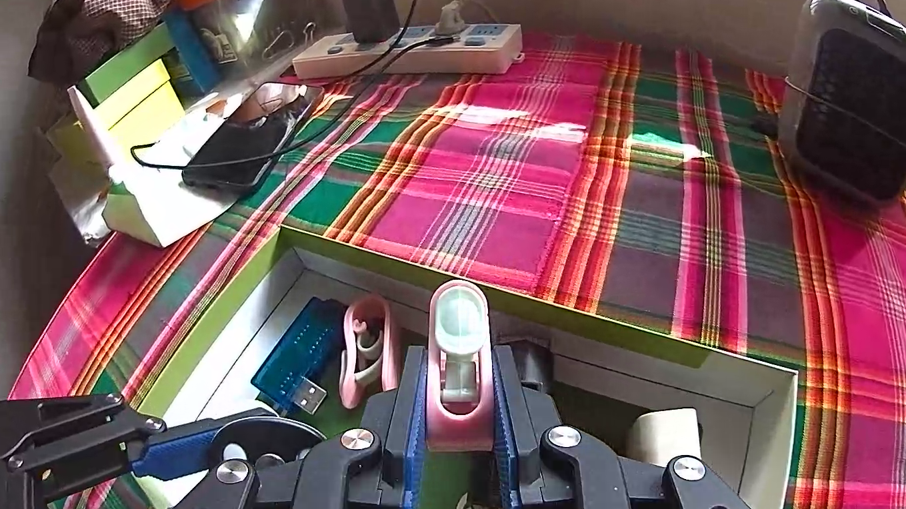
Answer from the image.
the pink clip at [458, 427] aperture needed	1.8 cm
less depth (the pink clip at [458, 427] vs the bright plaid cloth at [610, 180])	the pink clip
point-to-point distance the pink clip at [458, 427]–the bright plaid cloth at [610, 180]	18.4 cm
